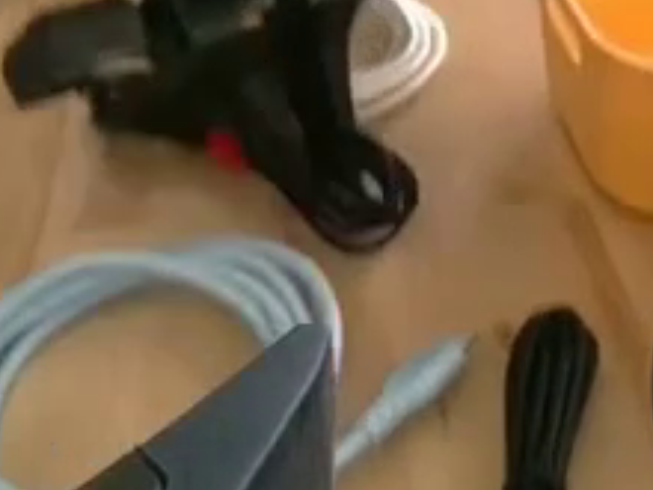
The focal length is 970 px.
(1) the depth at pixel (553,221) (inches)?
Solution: About 14.9 in.
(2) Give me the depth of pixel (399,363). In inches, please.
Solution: About 13.0 in.
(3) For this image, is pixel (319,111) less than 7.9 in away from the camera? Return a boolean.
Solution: False
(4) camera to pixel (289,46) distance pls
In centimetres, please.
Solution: About 36.6 cm.
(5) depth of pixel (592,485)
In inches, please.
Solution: About 11.4 in.
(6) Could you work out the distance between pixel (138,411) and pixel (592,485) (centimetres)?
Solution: About 14.8 cm.
